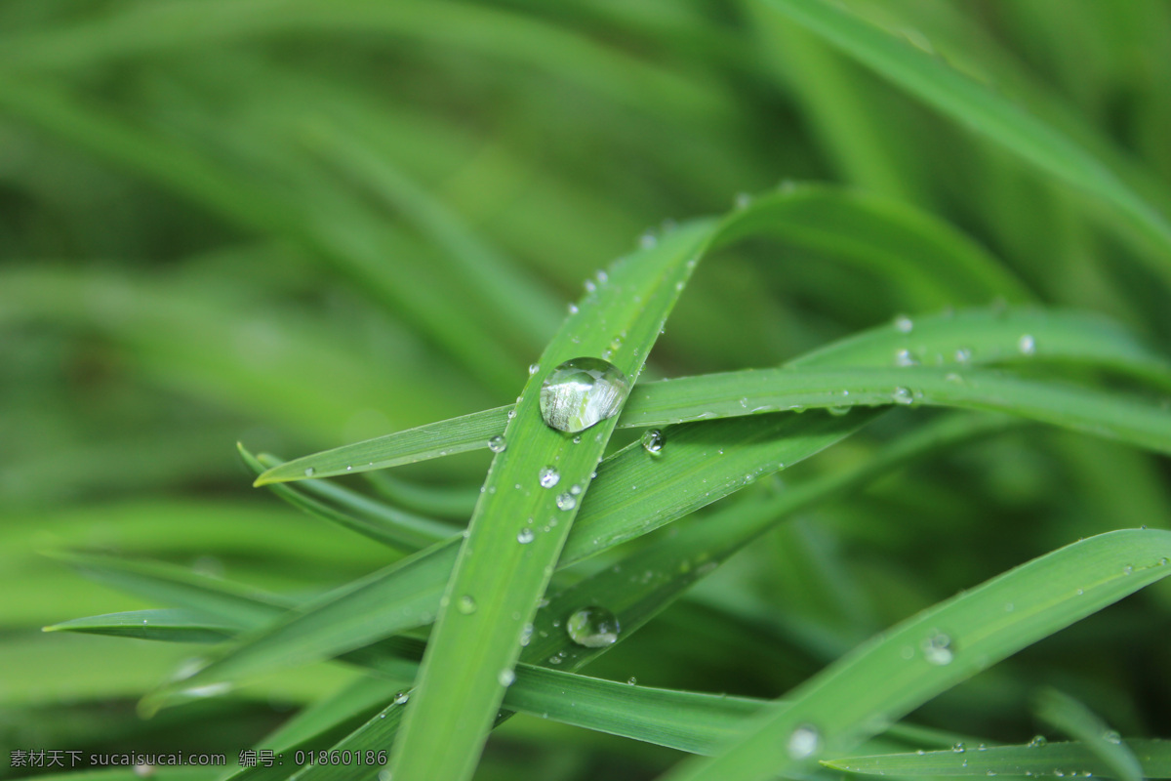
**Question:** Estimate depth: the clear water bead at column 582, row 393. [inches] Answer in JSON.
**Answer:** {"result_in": 2.7}

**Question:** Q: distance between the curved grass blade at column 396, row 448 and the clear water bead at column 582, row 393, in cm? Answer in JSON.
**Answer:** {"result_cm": 1.4}

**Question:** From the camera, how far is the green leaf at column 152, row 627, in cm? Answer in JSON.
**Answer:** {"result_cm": 6.4}

